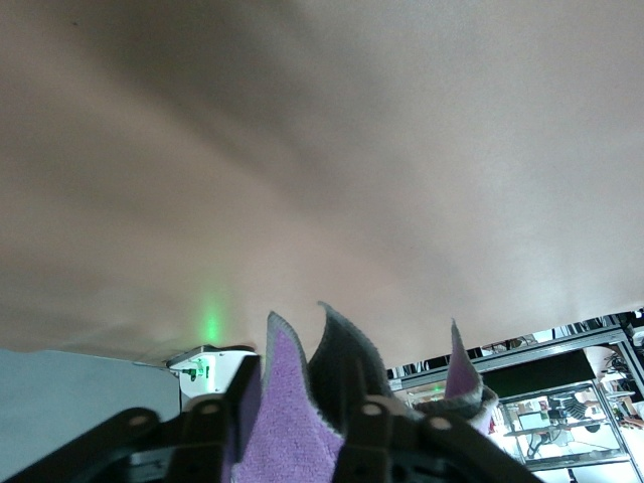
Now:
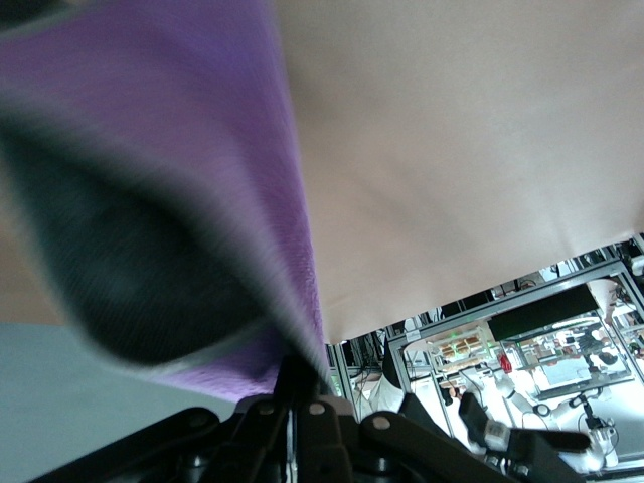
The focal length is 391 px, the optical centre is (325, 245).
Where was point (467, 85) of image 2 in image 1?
[500, 106]
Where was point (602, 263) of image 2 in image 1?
[600, 329]
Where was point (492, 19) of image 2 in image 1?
[548, 18]
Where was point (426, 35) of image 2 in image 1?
[458, 28]
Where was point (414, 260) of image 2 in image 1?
[405, 309]
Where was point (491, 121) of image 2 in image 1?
[520, 158]
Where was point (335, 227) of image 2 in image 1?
[317, 265]
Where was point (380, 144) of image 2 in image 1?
[382, 170]
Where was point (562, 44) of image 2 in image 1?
[627, 69]
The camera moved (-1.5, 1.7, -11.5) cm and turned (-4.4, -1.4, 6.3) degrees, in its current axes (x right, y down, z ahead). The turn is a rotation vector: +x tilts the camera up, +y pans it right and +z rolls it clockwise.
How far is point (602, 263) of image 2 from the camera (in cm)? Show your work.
Match in image 1: (600, 329)
Lens distortion: small
Without the rotation = (600, 329) rotated by (4.4, 1.4, -6.3) degrees = (618, 268)
Parallax in x = 618 - 602 = 16 px
Pixels from centre = 618 - 325 = 293 px
Depth = (focal length · move right - pixels from centre · move ahead) / parallax = (391 · (-1.5) - 293 · (-11.5)) / 16 = (-586.5 - (-3369.5)) / 16 = 2783 / 16 = 173.9 cm
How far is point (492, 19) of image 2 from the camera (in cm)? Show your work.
Match in image 1: (548, 18)
Lens distortion: small
Without the rotation = (548, 18) rotated by (4.4, 1.4, -6.3) degrees = (543, -54)
Parallax in y = -54 - 19 = -73 px
Pixels from centre = -54 - 245 = -299 px
Depth = (focal length · move down - pixels from centre · move ahead) / parallax = (391 · 1.7 - (-299) · (-11.5)) / (-73) = (664.7 - 3438.5) / (-73) = -2773.8 / (-73) = 38.0 cm
